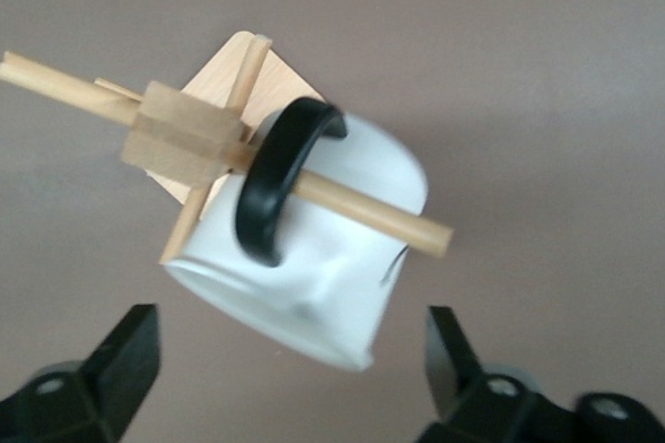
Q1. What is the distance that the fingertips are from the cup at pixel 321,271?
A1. From the fingertips, the distance to the cup at pixel 321,271 comes to 1.3 in.

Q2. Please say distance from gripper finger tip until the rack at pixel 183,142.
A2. The distance from the fingertips to the rack at pixel 183,142 is 2.8 in.

